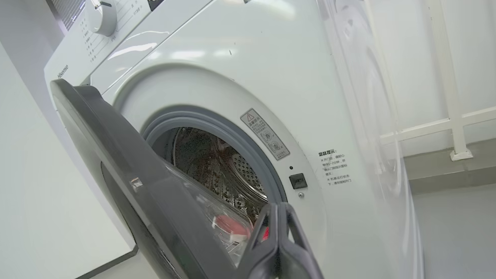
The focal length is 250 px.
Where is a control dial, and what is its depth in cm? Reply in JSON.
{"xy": [102, 13], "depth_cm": 29.6}
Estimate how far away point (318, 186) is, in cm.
33.5
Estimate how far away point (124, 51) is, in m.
0.340
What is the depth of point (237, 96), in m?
0.346
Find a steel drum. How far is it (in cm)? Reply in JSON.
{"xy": [218, 166], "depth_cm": 75.3}
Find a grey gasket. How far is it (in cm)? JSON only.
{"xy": [208, 121], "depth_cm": 38.3}
